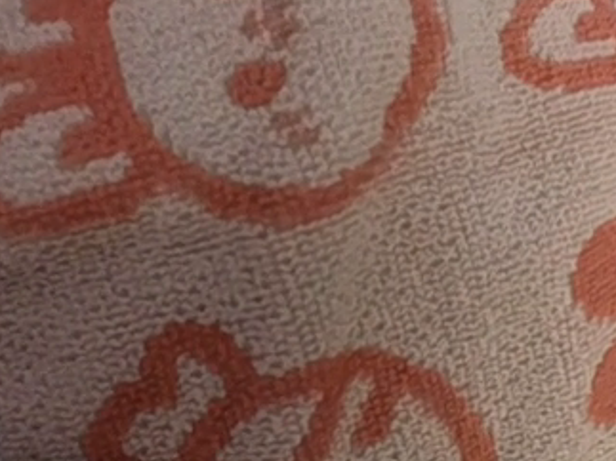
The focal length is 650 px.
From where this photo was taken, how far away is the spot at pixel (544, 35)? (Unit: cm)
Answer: Approximately 9.4 cm.
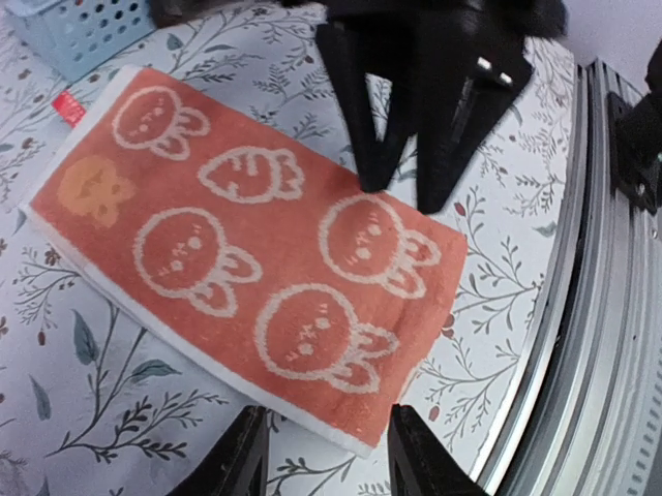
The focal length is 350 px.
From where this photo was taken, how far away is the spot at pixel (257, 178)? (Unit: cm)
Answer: Approximately 19.0 cm.
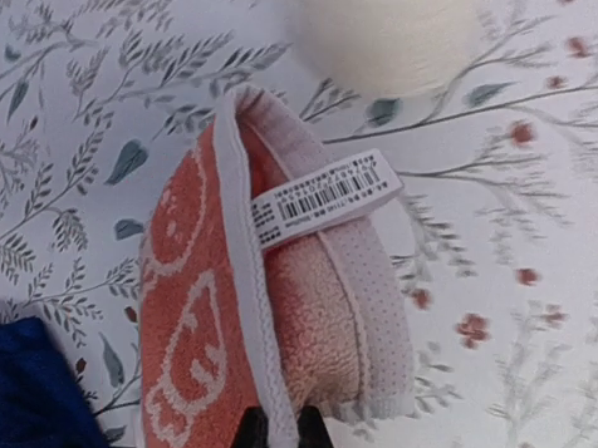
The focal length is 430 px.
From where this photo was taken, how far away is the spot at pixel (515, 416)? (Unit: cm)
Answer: Approximately 18.9 cm.
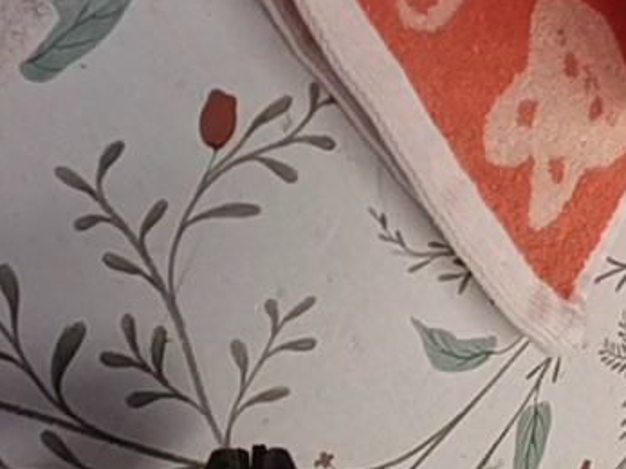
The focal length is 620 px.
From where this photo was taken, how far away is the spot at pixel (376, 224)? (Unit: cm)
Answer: Approximately 13.2 cm.
